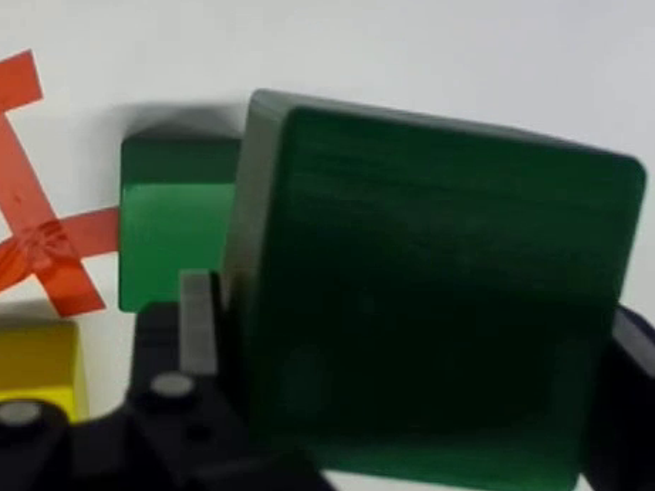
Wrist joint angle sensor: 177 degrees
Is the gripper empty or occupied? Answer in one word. Occupied
I'd like the distance from the camera to the held green block near column 438, row 297. Answer in centimetres. Leave out the unit. 14.0
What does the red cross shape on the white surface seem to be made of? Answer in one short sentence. It seems to be made of strips of tape.
The held green block near column 438, row 297 and the point at column 581, row 75: distance, in centimetres? Leave out the unit. 26.7
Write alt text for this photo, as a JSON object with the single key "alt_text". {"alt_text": "A dark gripper holds a green block above a white surface, with another green block, part of a yellow block and crossed red tape to the left."}
Camera distance of the point at column 338, row 263, in centimetres? Leave out the unit. 13.7
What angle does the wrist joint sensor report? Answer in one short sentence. The wrist joint sensor reports 177 degrees.
